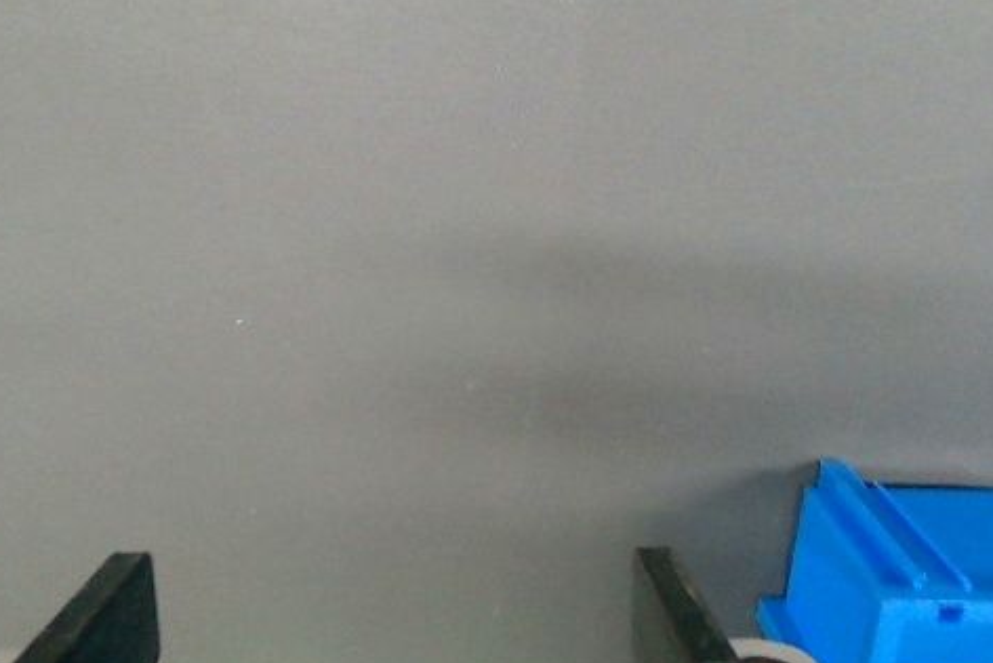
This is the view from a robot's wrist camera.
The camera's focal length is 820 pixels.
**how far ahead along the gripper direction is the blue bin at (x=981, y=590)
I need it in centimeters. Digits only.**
26.4

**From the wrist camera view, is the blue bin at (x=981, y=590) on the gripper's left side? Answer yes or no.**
no

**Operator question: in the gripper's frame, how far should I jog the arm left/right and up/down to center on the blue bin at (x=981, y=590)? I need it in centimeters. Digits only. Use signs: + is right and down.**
[29.9, 12.1]

